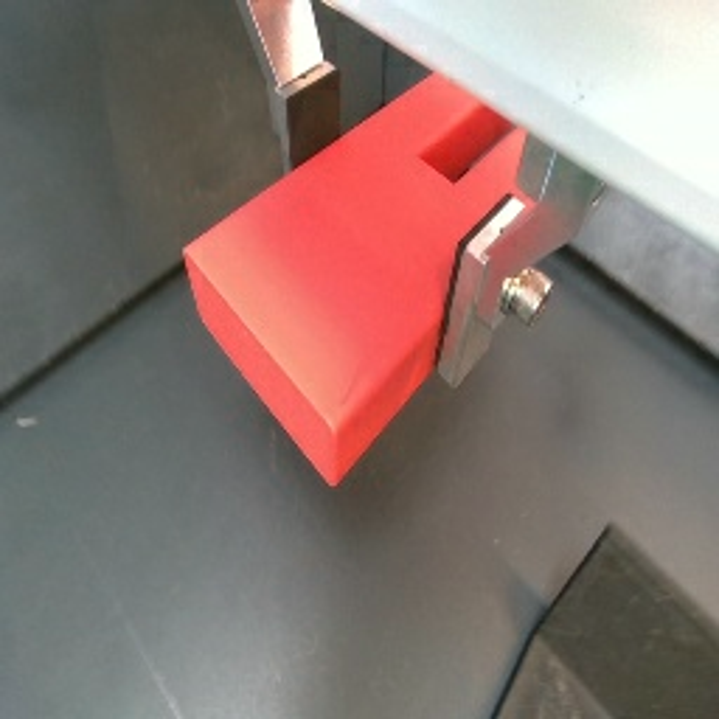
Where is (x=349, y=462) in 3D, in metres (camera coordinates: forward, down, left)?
(0.121, 0.021, 0.000)

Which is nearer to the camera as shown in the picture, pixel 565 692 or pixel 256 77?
pixel 565 692

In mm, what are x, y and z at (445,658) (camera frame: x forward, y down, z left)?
(161, 82, -35)

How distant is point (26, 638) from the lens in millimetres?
156

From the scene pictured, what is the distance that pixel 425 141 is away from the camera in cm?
17.1

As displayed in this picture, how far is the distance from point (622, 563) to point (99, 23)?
0.882 feet

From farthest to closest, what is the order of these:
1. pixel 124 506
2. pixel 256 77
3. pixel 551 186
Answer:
pixel 256 77 > pixel 124 506 > pixel 551 186

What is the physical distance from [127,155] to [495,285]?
0.600ft

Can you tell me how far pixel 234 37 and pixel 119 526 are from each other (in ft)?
0.63

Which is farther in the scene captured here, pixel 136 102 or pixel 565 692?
pixel 136 102

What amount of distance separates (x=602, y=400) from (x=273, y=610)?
0.559 feet

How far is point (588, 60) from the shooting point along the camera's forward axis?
0.06 metres

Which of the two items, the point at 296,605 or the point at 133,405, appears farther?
the point at 133,405

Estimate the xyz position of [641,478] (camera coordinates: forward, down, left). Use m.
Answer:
(0.198, 0.040, -0.132)

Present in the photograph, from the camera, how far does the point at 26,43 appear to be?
18.4cm

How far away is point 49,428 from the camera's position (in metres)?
0.19

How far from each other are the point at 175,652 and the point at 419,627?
9.0cm

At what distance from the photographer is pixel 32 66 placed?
0.609 ft

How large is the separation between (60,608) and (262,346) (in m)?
0.12

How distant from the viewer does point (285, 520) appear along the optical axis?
0.590 feet

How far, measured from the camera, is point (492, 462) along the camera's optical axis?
197 mm

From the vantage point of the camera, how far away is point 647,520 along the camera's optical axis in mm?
189

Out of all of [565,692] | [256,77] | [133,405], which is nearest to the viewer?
[565,692]
